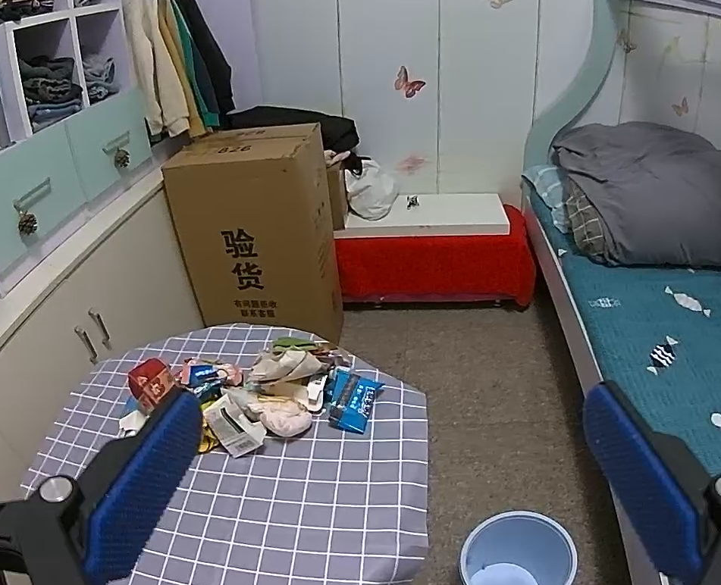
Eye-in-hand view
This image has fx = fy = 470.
31 in — is pixel (200, 289) closer than that to the camera? (Y/N) N
Compute the depth of pixel (690, 339) in camera coordinates. In inches, please. Leave out the unit. 40.2
Is pixel (710, 56) in excess of 30 in from the lens? (Y/N) Y
